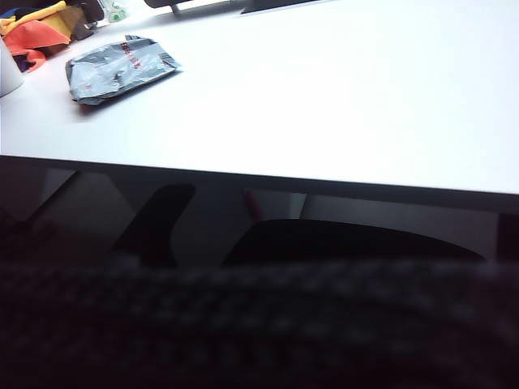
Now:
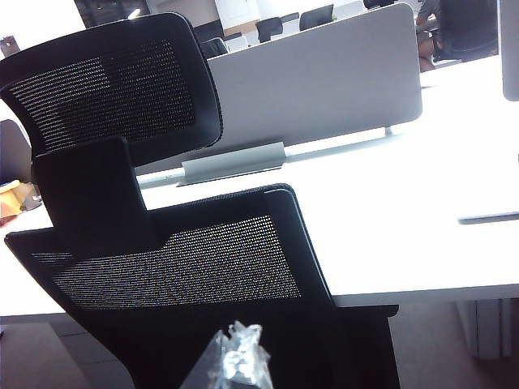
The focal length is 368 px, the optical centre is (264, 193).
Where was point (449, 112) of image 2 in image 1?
out of view
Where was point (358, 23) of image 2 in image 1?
out of view
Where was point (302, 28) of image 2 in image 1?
out of view
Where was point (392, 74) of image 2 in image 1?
out of view
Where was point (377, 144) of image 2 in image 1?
out of view
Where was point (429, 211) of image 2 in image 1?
out of view
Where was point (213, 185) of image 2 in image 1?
[289, 12]
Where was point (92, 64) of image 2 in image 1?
out of view
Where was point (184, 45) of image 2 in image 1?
out of view
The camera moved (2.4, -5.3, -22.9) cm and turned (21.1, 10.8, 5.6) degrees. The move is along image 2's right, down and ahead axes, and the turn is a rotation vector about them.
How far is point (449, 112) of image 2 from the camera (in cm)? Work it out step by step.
Match in image 1: out of view, so can't triangulate
Depth by eye ≈ 114.9 cm
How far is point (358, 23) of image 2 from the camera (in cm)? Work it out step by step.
Match in image 1: out of view, so can't triangulate
Depth by eye ≈ 100.4 cm
